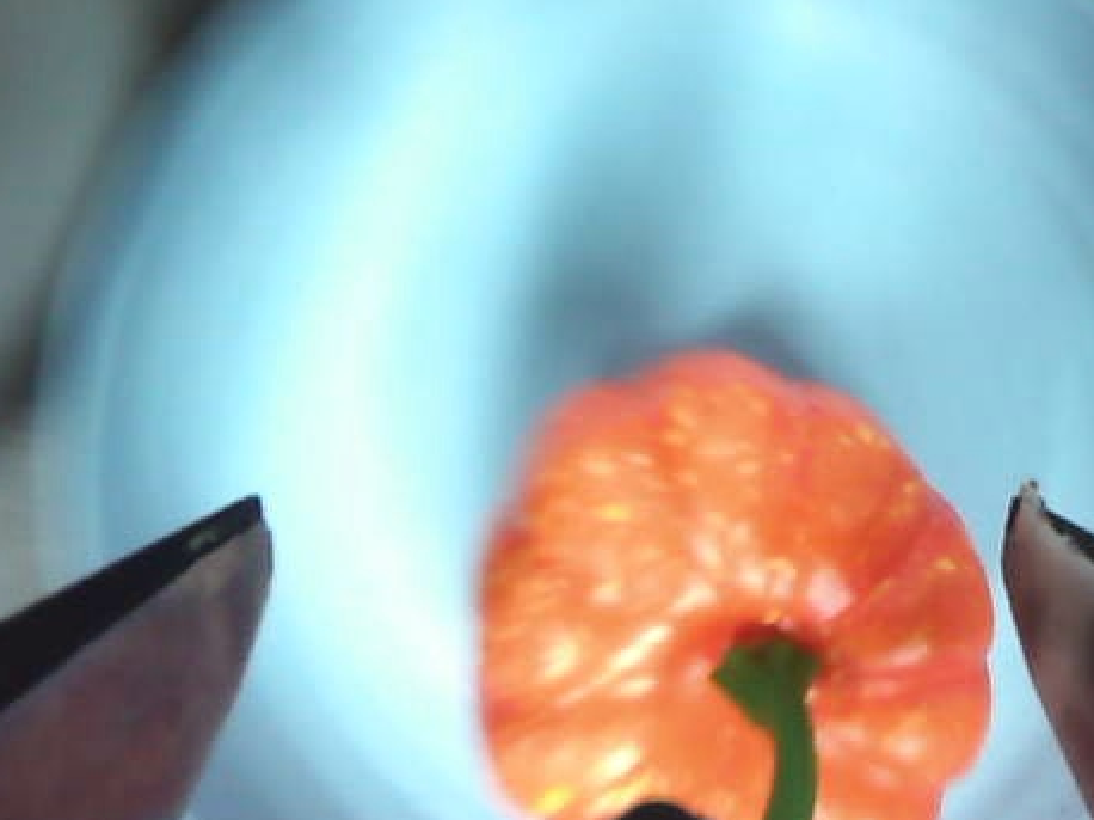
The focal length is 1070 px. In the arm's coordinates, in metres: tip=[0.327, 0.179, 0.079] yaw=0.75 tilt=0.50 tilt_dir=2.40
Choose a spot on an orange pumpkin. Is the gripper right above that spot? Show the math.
Orange pumpkin: pixel (734, 596)
Spot straight below the gripper: (640, 521)
Error right in the image ≈ 0.013 m
Error up in the image ≈ -0.009 m
Image right, in the arm's axes = (cos(yaw), sin(yaw)) = (cos(0.75), sin(0.75)) = (0.732, 0.682)
Image up, in the arm's axes = (-sin(yaw), cos(yaw)) = (-0.682, 0.732)
Move = error right · image right + error up · image up = 0.013 · (0.732, 0.682) + (-0.009) · (-0.682, 0.732) = (0.016, 0.002) m
Target = tip + move = (0.327, 0.179) + (0.016, 0.002) = (0.343, 0.181) m
Distance to move = √(0.016² + 0.002²) = 0.016 m
Lined up (within 0.02 m)? 0.016 < 0.02, so yes
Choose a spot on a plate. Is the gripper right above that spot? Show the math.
Plate: pixel (603, 94)
Spot straight below the gripper: (640, 521)
Error right in the image ≈ -0.009 m
Error up in the image ≈ 0.074 m
Image right, in the arm's axes = (cos(yaw), sin(yaw)) = (cos(0.75), sin(0.75)) = (0.732, 0.682)
Image up, in the arm's axes = (-sin(yaw), cos(yaw)) = (-0.682, 0.732)
Move = error right · image right + error up · image up = -0.009 · (0.732, 0.682) + 0.074 · (-0.682, 0.732) = (-0.057, 0.048) m
Target = tip + move = (0.327, 0.179) + (-0.057, 0.048) = (0.270, 0.227) m
Distance to move = √((-0.057)² + 0.048²) = 0.075 m
Lined up (within 0.02 m)? 0.075 ≥ 0.02, so no
